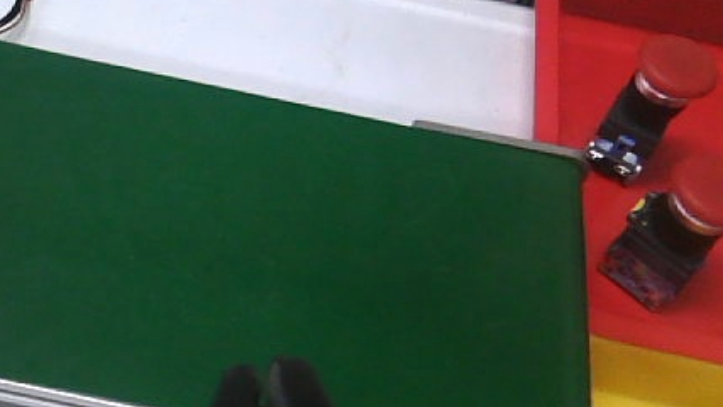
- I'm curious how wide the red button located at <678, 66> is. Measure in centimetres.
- Probably around 3.5 centimetres.
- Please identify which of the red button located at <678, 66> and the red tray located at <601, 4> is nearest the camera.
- The red button sits closer.
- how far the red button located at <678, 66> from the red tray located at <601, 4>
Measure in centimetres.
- Roughly 12.6 centimetres in a straight line.
